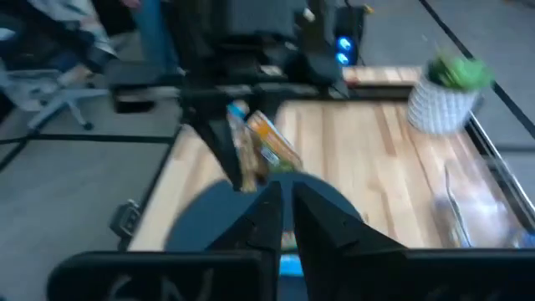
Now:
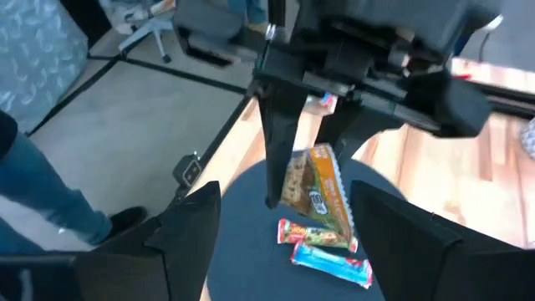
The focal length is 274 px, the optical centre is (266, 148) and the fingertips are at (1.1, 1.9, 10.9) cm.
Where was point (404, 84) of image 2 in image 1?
[283, 70]
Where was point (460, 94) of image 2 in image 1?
[315, 60]
